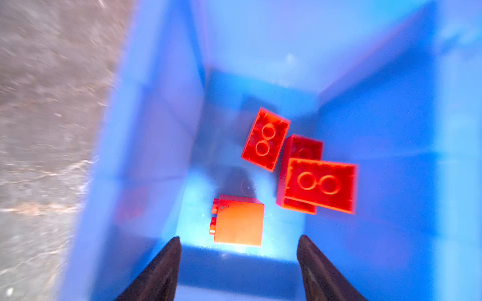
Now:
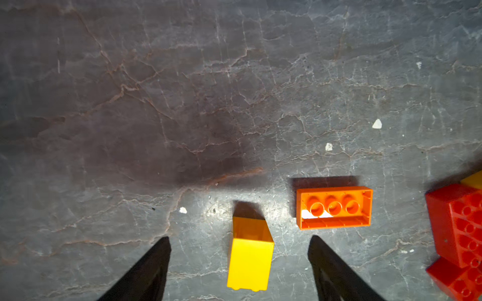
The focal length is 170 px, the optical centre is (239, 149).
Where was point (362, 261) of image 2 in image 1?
out of view
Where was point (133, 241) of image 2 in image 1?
out of view
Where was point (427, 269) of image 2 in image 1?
out of view
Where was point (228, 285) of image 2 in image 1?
out of view
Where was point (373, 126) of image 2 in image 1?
out of view
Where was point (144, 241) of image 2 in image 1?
out of view
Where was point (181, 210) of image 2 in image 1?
out of view
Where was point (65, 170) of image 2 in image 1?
out of view
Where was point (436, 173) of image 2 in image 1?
out of view
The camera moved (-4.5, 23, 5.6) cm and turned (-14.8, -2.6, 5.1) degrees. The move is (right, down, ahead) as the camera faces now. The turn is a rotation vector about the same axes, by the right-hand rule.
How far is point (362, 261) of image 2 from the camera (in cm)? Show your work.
Match in image 1: out of view, so can't triangulate
Depth by eye ≈ 17.1 cm
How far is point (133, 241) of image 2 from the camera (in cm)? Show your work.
Match in image 1: out of view, so can't triangulate
Depth by eye ≈ 15.6 cm
